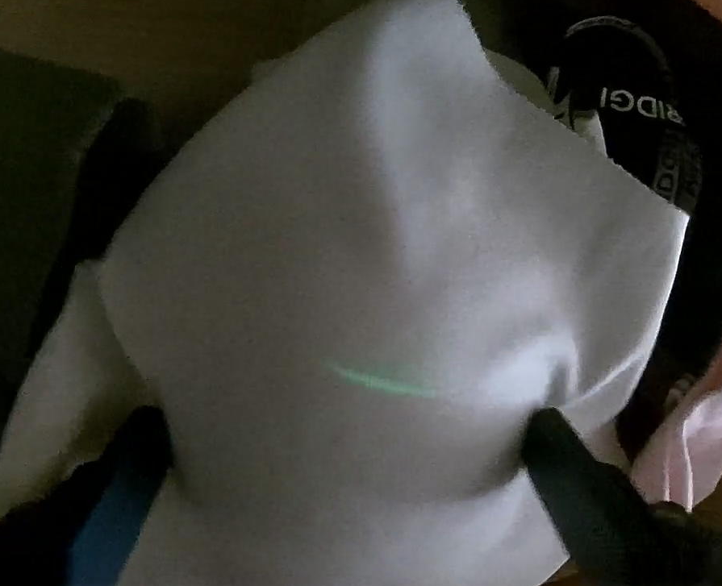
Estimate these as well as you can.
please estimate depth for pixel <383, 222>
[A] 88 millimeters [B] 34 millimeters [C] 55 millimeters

A

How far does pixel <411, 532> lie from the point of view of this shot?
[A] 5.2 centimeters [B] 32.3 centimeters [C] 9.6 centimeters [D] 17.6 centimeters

C

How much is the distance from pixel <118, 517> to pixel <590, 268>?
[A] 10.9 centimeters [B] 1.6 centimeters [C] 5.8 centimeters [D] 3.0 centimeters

A

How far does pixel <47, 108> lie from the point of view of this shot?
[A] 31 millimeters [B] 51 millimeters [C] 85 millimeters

C

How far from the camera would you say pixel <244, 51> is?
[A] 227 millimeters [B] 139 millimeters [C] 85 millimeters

B

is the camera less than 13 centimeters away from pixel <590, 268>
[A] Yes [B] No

A

